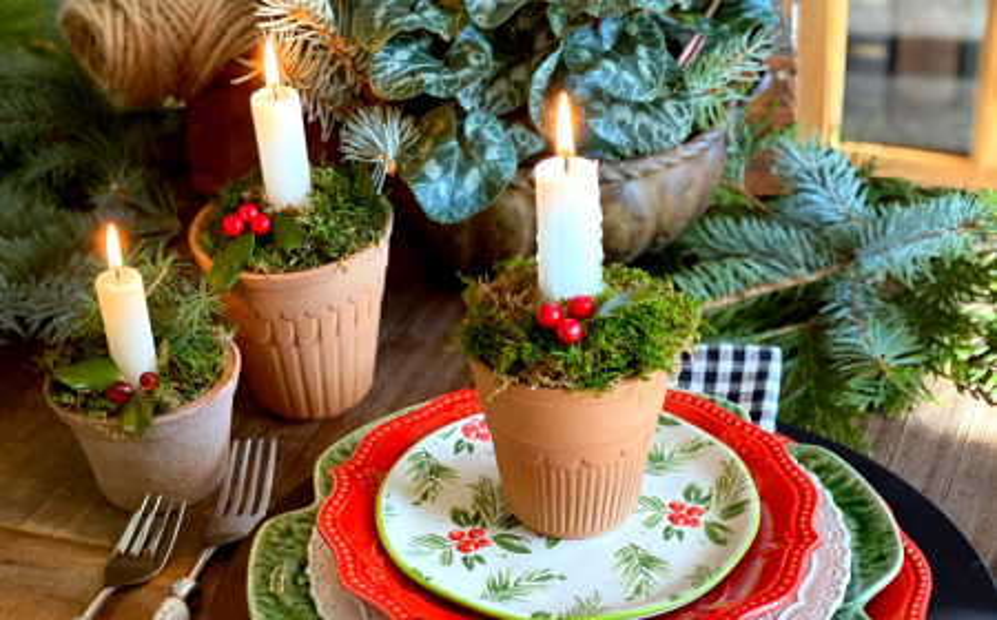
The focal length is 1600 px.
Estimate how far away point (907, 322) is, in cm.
110.1
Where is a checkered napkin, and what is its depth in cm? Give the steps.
Location: (736, 377)
Edge pixels: (683, 359), (778, 393)
Size in the image = sqrt((778 - 683)^2 + (393 - 359)^2) = 101 px
Real size ≈ 6.1 cm
Distance from the camera = focal length * real size / size in the image = 1600 * 6.1 / 101 = 96.6 cm
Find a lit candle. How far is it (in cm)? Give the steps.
Location: (568, 218)
Edge pixels: (563, 96), (570, 295)
Size in the image = sqrt((570 - 563)^2 + (295 - 96)^2) = 199 px
Real size ≈ 9.2 cm
Distance from the camera = focal length * real size / size in the image = 1600 * 9.2 / 199 = 74.0 cm
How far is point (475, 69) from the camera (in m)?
1.022
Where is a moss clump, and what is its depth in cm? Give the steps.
Location: (599, 344)
Edge pixels: (457, 328), (696, 335)
Size in the image = sqrt((696 - 457)^2 + (335 - 328)^2) = 239 px
Real size ≈ 11.2 cm
Distance from the camera = focal length * real size / size in the image = 1600 * 11.2 / 239 = 75.0 cm
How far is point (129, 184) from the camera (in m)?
1.257
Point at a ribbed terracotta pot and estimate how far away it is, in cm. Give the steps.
Location: (309, 328)
Edge pixels: (213, 207), (353, 404)
Size in the image = sqrt((353 - 213)^2 + (404 - 207)^2) = 242 px
Real size ≈ 15.4 cm
Distance from the camera = focal length * real size / size in the image = 1600 * 15.4 / 242 = 101.8 cm
